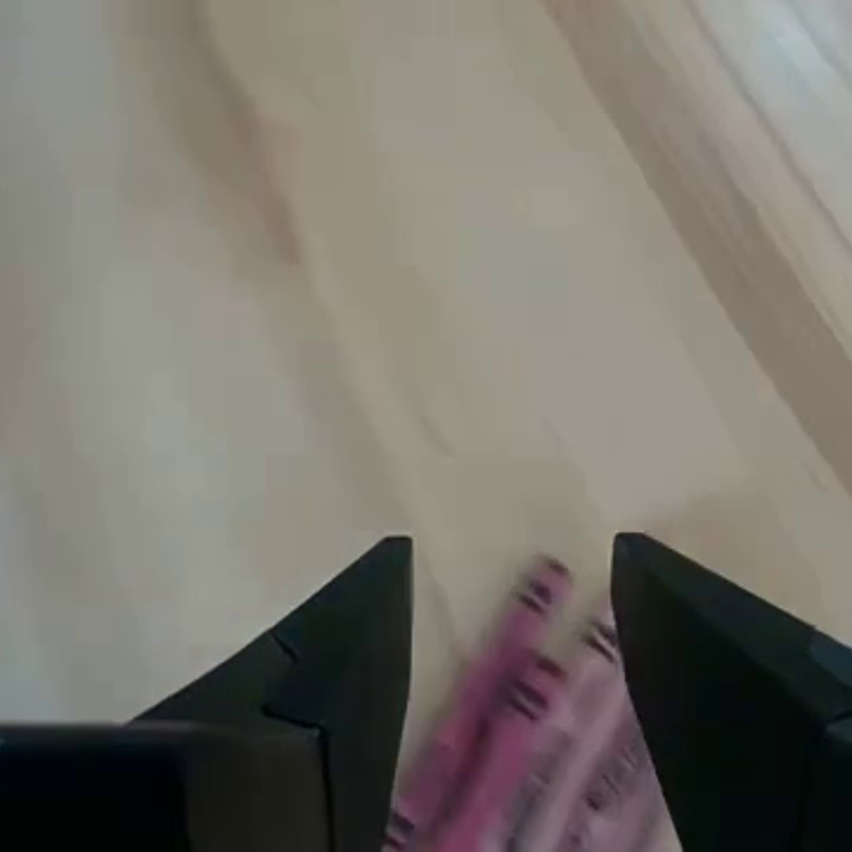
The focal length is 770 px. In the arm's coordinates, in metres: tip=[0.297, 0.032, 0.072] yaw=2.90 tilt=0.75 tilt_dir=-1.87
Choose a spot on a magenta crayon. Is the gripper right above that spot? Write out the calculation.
Magenta crayon: at (446, 758)
Where the gripper would land: (473, 638)
Gap right in the picture ≈ -0.007 m
Gap up in the picture ≈ -0.027 m
Picture right, in the arm's axes = (cos(yaw), sin(yaw)) = (cos(2.90), sin(2.90)) = (-0.971, 0.239)
Picture up, in the arm's axes = (-sin(yaw), cos(yaw)) = (-0.239, -0.971)
Move = gap right × picture right + gap up × picture up = -0.007 × (-0.971, 0.239) + (-0.027) × (-0.239, -0.971) = (0.013, 0.025) m
Goal = tip + move = (0.297, 0.032) + (0.013, 0.025) = (0.310, 0.057) m
Distance to move = √(0.013² + 0.025²) = 0.028 m
Lined up (within 0.02 m)? 0.028 ≥ 0.02, so no
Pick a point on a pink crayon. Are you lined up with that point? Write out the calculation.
Pink crayon: at (588, 711)
Where the gripper would land: (473, 638)
Gap right in the picture ≈ 0.027 m
Gap up in the picture ≈ -0.017 m
Picture right, in the arm's axes = (cos(yaw), sin(yaw)) = (cos(2.90), sin(2.90)) = (-0.971, 0.239)
Picture up, in the arm's axes = (-sin(yaw), cos(yaw)) = (-0.239, -0.971)
Move = gap right × picture right + gap up × picture up = 0.027 × (-0.971, 0.239) + (-0.017) × (-0.239, -0.971) = (-0.022, 0.023) m
Goal = tip + move = (0.297, 0.032) + (-0.022, 0.023) = (0.275, 0.055) m
Distance to move = √((-0.022)² + 0.023²) = 0.032 m
Lined up (within 0.02 m)? 0.032 ≥ 0.02, so no
